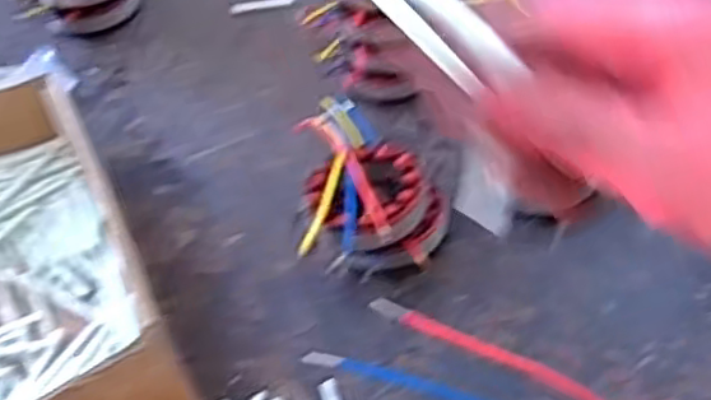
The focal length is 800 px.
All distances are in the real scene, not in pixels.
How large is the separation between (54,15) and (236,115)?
0.247 meters

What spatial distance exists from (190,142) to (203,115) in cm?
3.8

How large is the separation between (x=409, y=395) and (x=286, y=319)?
11.2 cm

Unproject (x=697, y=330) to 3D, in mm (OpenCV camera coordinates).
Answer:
(236, 92, 528)

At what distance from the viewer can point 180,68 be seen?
844 mm

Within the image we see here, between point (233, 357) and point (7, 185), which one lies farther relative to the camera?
point (7, 185)

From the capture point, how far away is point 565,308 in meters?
0.563

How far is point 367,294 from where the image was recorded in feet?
1.954

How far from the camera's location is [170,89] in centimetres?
82.3

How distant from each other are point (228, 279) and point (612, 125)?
458mm

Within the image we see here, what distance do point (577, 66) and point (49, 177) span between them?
592mm

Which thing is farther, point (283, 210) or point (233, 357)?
point (283, 210)

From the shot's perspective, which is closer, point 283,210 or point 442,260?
point 442,260

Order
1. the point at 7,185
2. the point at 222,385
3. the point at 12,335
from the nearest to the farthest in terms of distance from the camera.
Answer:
the point at 222,385 < the point at 12,335 < the point at 7,185

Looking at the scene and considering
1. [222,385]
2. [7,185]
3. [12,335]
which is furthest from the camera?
[7,185]

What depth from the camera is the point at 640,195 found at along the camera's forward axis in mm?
216

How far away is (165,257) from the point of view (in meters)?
0.660

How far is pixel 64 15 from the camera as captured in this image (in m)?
0.890

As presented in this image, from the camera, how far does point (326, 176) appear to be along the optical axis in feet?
1.976

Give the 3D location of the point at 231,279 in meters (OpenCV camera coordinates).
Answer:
(-0.088, 0.059, 0.636)

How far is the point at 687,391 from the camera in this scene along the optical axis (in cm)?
49.0

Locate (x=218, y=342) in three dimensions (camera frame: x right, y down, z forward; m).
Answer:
(-0.091, 0.098, 0.595)

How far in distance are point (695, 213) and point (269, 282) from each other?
1.464 feet
